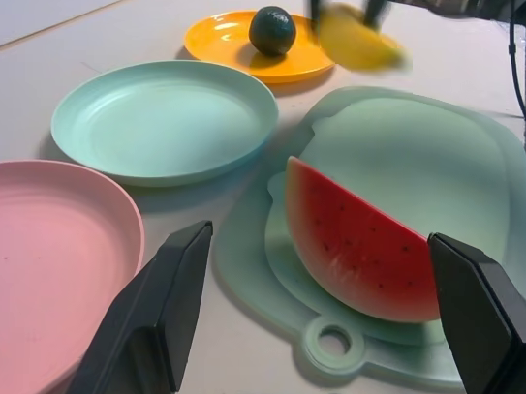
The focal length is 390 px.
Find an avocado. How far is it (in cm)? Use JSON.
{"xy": [272, 27], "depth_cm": 46.6}
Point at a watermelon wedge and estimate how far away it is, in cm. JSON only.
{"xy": [371, 261], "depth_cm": 21.3}
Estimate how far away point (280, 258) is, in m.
0.26
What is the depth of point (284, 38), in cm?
47.8
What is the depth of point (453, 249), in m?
0.11
